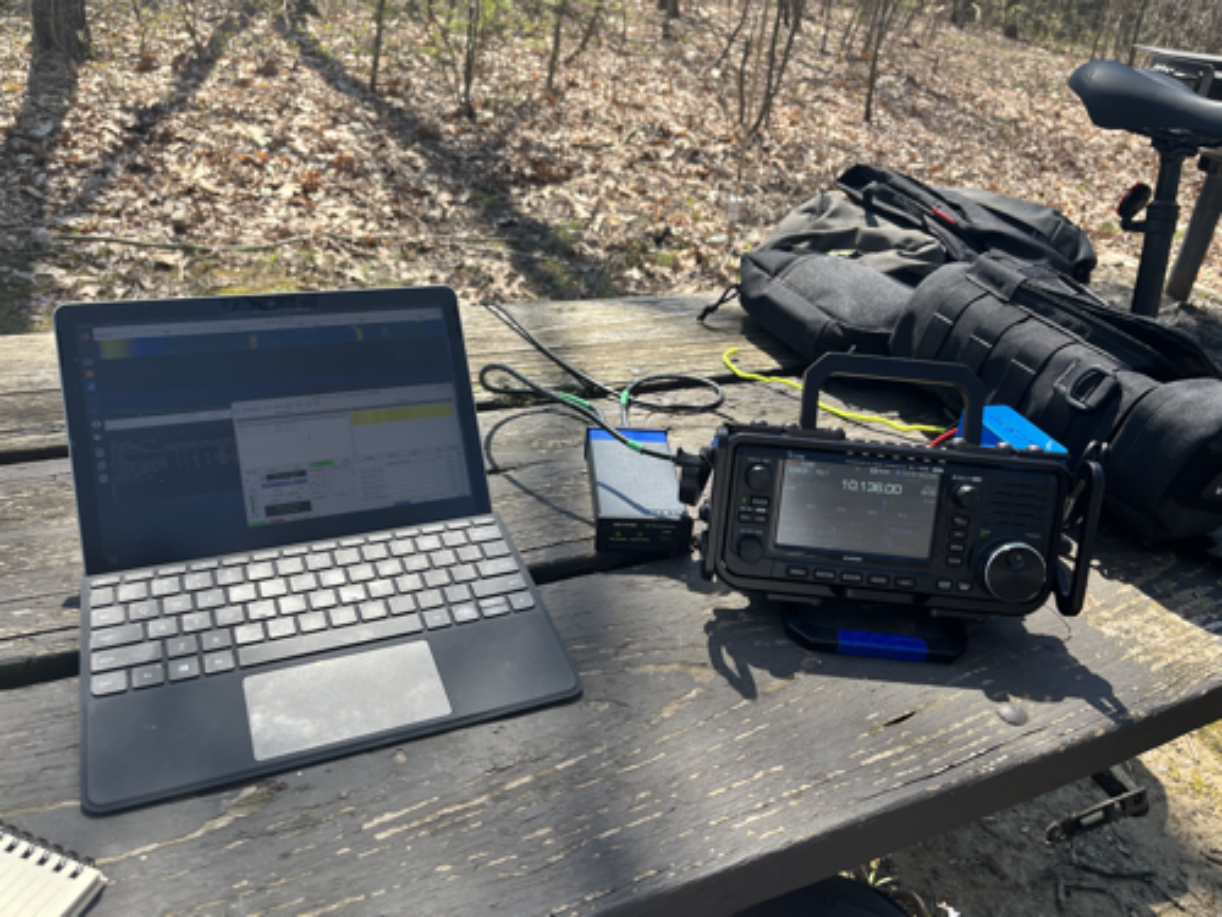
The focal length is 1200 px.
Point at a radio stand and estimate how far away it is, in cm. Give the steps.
Pixel: (873, 629)
Edge pixels: (785, 619), (966, 641)
Span in pixels = sqrt((966 - 785)^2 + (641 - 619)^2) = 182 px
Real span: about 9.1 cm
Distance = focal length * real span / span in pixels = 1200 * 9.1 / 182 = 60.0 cm
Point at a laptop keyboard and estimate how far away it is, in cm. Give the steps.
Pixel: (296, 600)
Edge pixels: (91, 639), (516, 561)
Span in pixels = sqrt((516 - 91)^2 + (639 - 561)^2) = 432 px
Real span: about 20.9 cm
Distance = focal length * real span / span in pixels = 1200 * 20.9 / 432 = 58.1 cm
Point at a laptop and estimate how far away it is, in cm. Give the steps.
Pixel: (284, 536)
Edge pixels: (230, 297), (333, 756)
Span in pixels = sqrt((333 - 230)^2 + (756 - 297)^2) = 470 px
Real span: about 23.4 cm
Distance = focal length * real span / span in pixels = 1200 * 23.4 / 470 = 59.7 cm
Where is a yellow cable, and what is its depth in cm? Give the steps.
Pixel: (822, 404)
Edge pixels: (722, 360), (944, 431)
Span in pixels = sqrt((944 - 722)^2 + (431 - 360)^2) = 233 px
Real span: about 17.8 cm
Distance = focal length * real span / span in pixels = 1200 * 17.8 / 233 = 91.7 cm
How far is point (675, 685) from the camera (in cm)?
56.7
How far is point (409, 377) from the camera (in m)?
0.640
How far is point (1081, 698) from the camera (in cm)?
57.8
